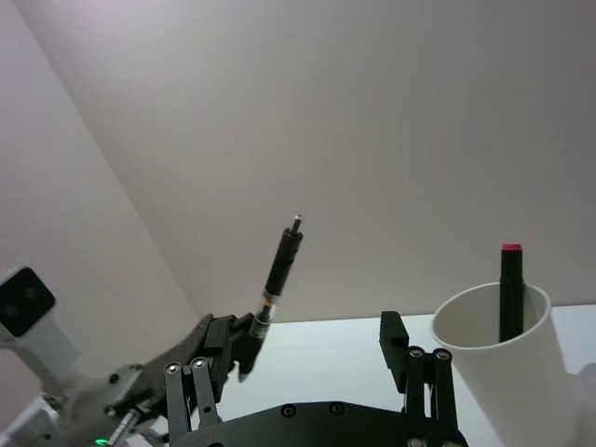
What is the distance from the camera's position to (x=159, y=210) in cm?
86.0

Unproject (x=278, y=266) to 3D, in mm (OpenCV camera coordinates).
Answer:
(-10, 25, 214)

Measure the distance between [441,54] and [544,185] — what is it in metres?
0.171

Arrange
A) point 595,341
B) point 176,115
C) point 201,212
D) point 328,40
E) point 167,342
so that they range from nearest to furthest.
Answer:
point 595,341, point 328,40, point 176,115, point 201,212, point 167,342

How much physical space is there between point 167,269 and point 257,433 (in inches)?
32.81

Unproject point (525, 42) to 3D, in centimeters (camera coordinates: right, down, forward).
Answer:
(21.0, -16.6, 33.3)

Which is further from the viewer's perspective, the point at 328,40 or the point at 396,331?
the point at 328,40

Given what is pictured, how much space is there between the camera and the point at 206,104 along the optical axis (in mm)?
607

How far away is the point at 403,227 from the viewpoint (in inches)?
19.47

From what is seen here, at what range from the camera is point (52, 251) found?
0.721 metres

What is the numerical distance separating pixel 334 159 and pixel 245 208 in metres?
0.220

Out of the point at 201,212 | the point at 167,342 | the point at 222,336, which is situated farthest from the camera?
the point at 167,342

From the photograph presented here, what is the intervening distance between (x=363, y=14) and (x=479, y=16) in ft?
0.395

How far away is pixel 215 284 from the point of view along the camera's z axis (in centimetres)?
85.7

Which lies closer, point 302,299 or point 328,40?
point 328,40

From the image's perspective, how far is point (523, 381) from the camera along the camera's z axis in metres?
0.247

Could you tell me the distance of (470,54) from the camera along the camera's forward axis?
14.24 inches

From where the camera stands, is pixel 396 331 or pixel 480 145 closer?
pixel 396 331

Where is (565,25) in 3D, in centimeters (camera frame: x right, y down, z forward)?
(23.1, -17.0, 31.2)

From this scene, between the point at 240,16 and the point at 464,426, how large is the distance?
0.551 meters

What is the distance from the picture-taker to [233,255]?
2.481 ft

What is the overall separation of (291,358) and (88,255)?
19.05 inches

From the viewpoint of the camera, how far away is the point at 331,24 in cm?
42.9
